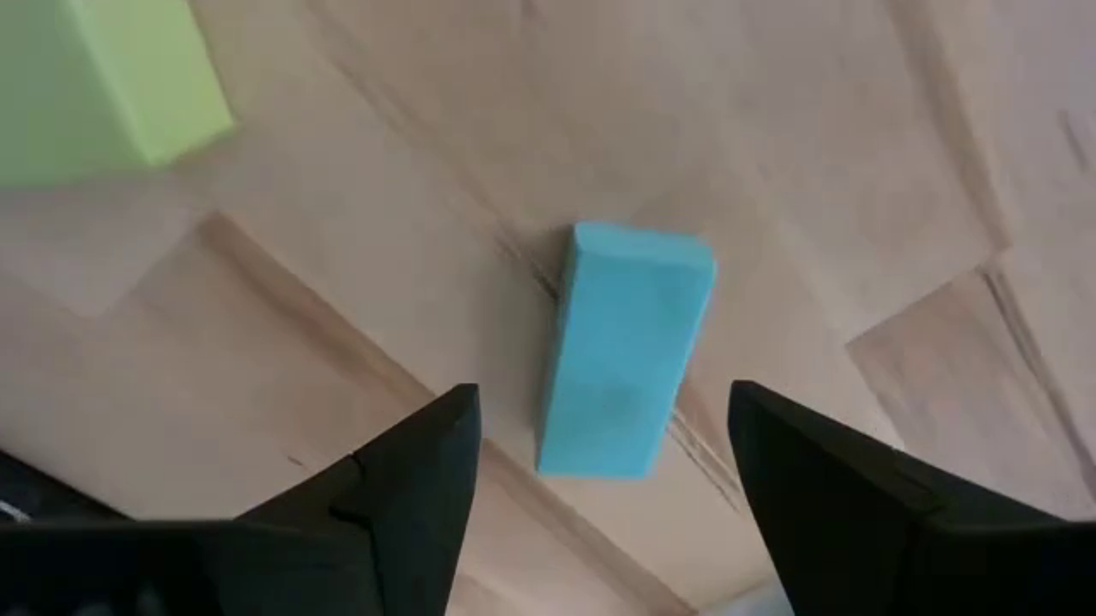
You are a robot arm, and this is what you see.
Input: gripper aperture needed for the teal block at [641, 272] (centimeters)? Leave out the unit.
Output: 3
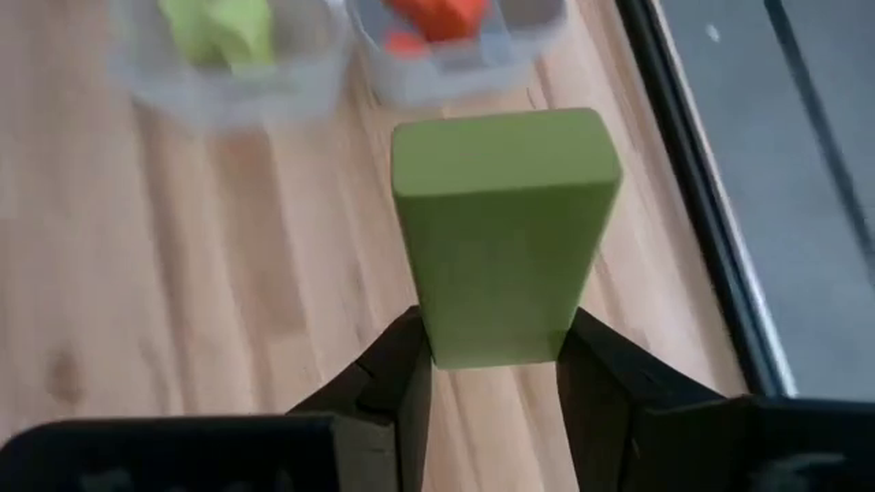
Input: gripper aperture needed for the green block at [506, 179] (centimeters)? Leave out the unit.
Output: 3
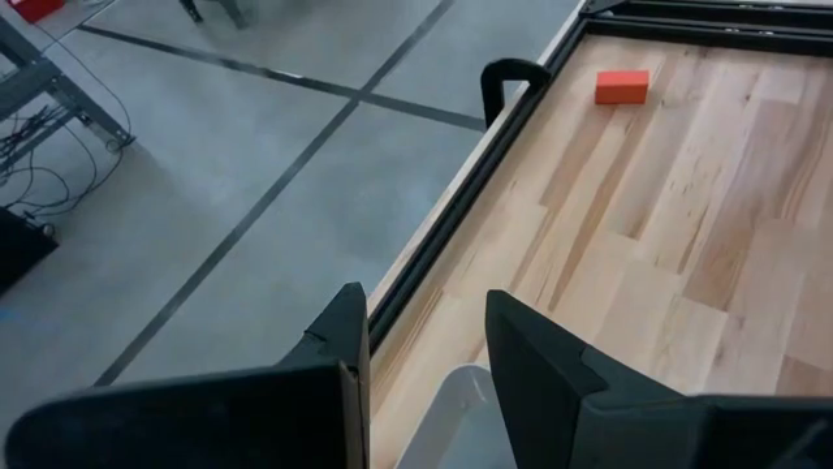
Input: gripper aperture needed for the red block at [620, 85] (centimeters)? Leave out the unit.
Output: 4
